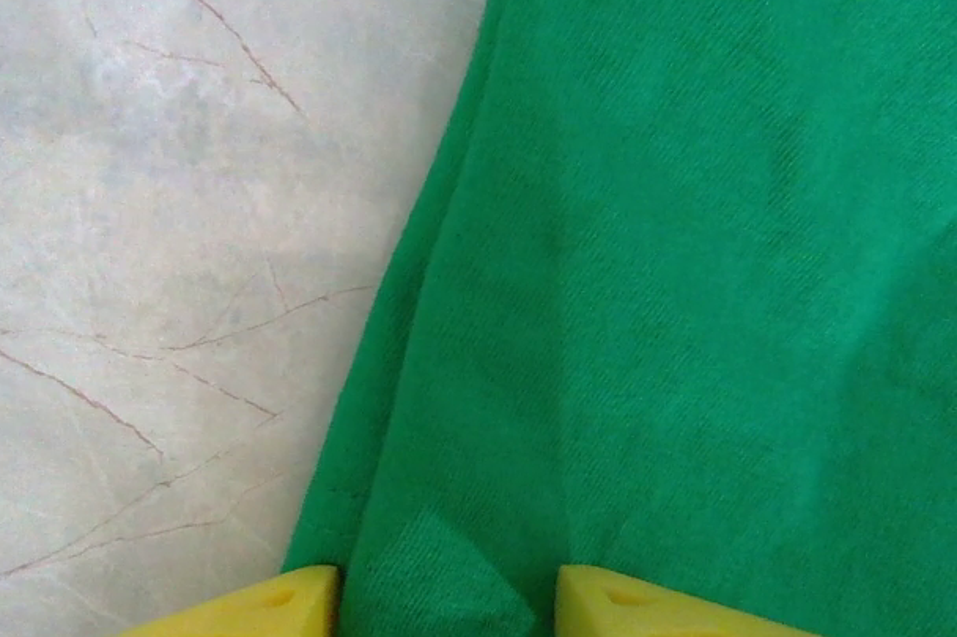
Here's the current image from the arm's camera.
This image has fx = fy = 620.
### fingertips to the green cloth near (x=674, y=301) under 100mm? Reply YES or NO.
YES

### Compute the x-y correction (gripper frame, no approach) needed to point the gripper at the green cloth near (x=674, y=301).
35mm to the right, 39mm up

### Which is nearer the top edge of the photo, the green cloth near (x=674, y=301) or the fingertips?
the green cloth near (x=674, y=301)

